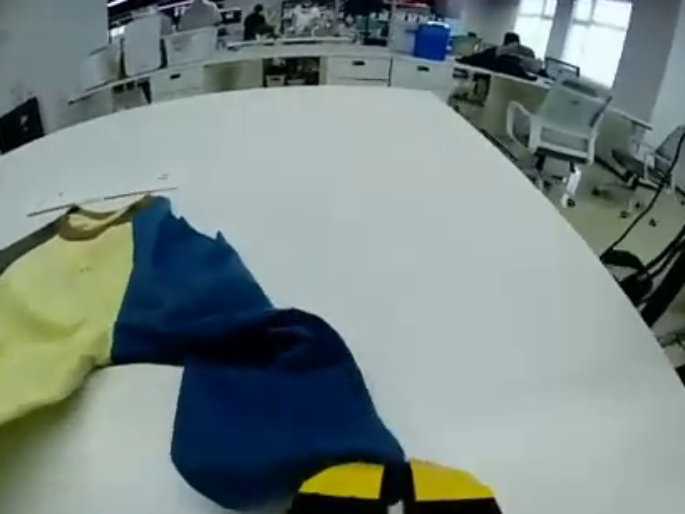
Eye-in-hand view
What is the Euclidean distance between the blue cloth seen at (255, 394) and the thin pale strip seen at (104, 201) in centimeters?
=> 37.0 centimetres.
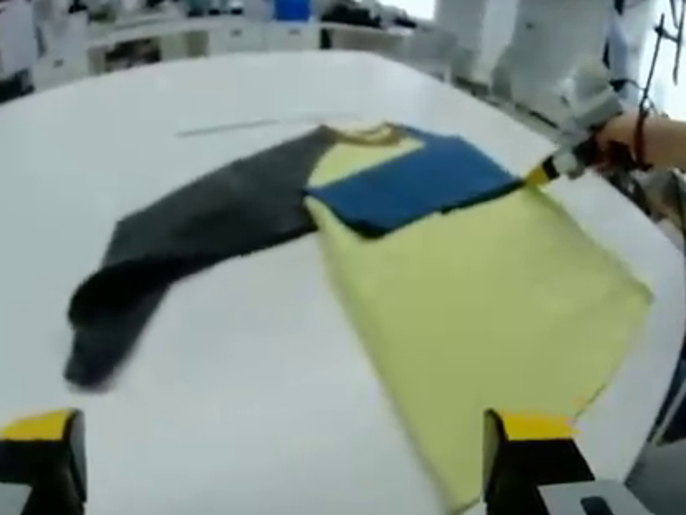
What is the Euclidean distance between pixel (426, 396) and the dark sleeve seen at (176, 233) in centimeters?
=> 21.8 centimetres.
